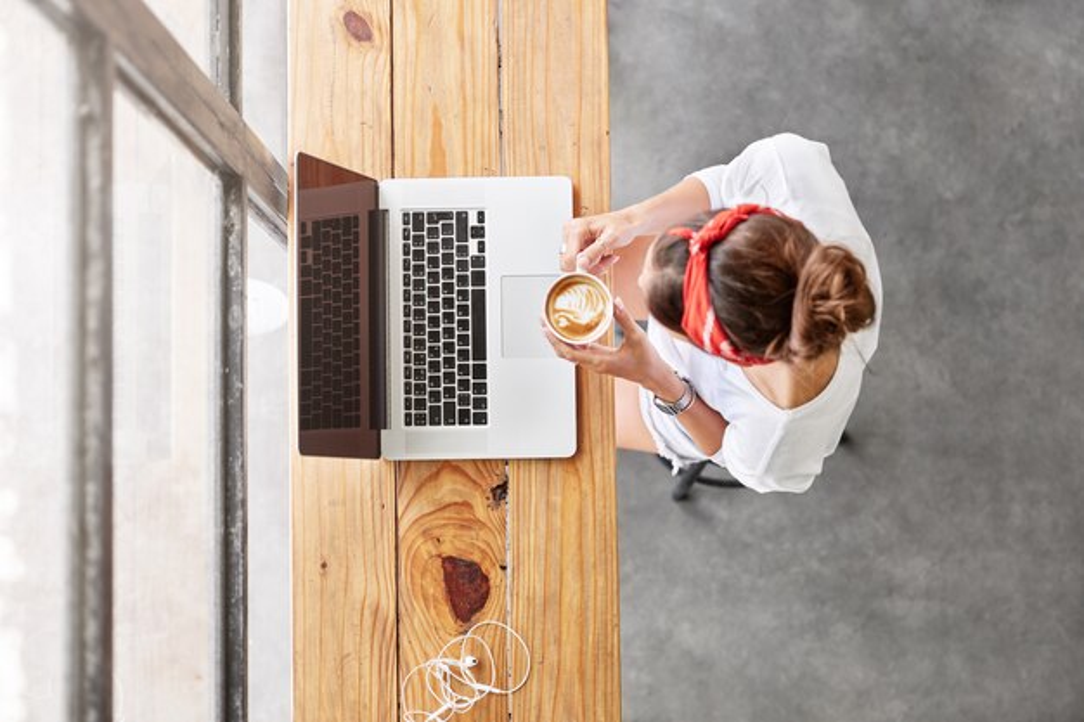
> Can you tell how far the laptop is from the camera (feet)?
5 feet.
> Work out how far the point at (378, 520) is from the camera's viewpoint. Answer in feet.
5 feet.
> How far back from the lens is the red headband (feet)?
5 feet.
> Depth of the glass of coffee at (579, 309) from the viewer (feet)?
5 feet.
